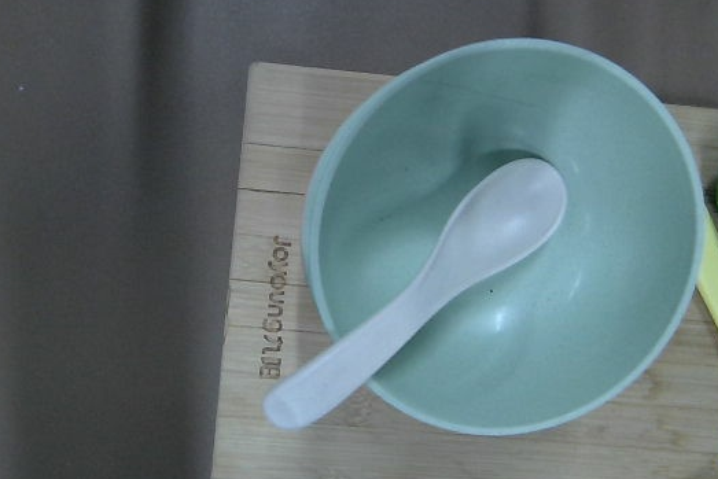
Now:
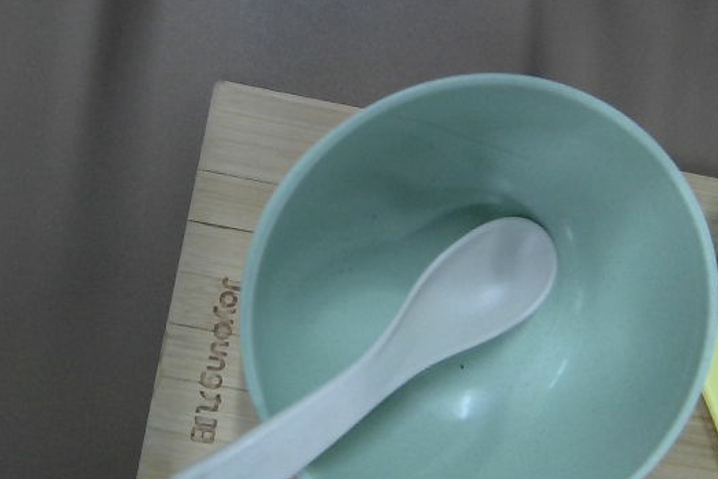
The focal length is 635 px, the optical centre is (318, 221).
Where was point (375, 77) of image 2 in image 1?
[391, 45]
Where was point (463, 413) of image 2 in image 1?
[496, 328]
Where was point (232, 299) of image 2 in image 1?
[284, 254]
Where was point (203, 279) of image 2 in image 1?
[257, 238]
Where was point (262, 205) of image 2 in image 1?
[302, 169]
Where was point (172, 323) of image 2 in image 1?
[233, 278]
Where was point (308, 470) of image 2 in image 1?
[374, 378]
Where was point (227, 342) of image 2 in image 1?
[282, 291]
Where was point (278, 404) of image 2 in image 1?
[344, 328]
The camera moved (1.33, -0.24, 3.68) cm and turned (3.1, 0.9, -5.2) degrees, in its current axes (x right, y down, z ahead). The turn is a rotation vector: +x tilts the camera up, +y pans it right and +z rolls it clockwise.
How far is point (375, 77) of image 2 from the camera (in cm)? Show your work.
Match in image 1: (391, 45)
Lens distortion: small
With the camera's turn undone = (391, 45) rotated by (-3.1, -0.9, 5.2) degrees = (394, 88)
Disparity in x = 394 - 375 = 19 px
Pixels from centre = 394 - 318 = 76 px
Depth = (focal length * move right - pixels from centre * move ahead) / disparity = (635 * 1.33 - 76 * 3.68) / 19 = (844.55 - 279.68) / 19 = 564.87 / 19 = 29.7 cm
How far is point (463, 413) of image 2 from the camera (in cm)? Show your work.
Match in image 1: (496, 328)
Lens distortion: small
With the camera's turn undone = (496, 328) rotated by (-3.1, -0.9, 5.2) degrees = (475, 379)
Disparity in y = 379 - 413 = -34 px
Pixels from centre = 379 - 221 = 158 px
Depth = (focal length * move down - pixels from centre * move ahead) / disparity = (635 * (-0.24) - 158 * 3.68) / (-34) = (-152.4 - 581.44) / (-34) = -733.84 / (-34) = 21.6 cm
